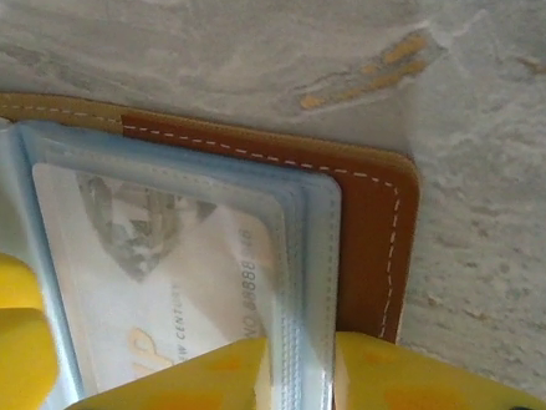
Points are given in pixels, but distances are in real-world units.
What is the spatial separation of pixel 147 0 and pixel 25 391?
0.071 metres

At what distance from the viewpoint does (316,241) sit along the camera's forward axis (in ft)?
0.270

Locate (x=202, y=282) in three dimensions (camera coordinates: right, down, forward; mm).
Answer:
(-13, 15, 94)

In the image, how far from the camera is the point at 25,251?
11.4 centimetres

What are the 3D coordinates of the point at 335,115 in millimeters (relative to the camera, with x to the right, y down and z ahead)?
(10, -15, 78)

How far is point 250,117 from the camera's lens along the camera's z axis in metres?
0.085

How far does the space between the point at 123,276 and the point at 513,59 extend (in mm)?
83

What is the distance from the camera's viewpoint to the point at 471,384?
0.070m

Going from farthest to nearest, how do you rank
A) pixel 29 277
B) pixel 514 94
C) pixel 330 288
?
pixel 29 277, pixel 330 288, pixel 514 94

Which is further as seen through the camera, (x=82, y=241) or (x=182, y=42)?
(x=82, y=241)

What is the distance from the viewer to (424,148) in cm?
7.4

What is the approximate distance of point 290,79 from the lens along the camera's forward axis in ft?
0.256

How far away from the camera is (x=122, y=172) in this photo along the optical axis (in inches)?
3.58

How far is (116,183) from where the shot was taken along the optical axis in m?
0.093

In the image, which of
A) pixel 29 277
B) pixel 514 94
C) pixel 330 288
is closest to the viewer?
pixel 514 94

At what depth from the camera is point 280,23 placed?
7.4 cm

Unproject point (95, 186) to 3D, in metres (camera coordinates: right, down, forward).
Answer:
(-0.034, -0.004, 0.095)

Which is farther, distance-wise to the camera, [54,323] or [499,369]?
[54,323]

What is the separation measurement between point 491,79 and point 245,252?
4.8cm

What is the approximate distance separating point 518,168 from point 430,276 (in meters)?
0.025

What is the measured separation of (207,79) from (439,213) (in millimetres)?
46

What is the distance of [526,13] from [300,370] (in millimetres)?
73

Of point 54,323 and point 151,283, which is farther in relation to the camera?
point 54,323
